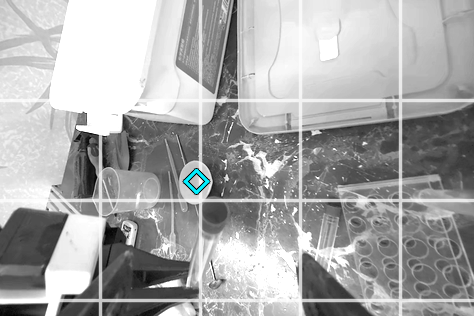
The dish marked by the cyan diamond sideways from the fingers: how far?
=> 2.2 centimeters to the left
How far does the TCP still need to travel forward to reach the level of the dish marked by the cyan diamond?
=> 21.3 centimeters
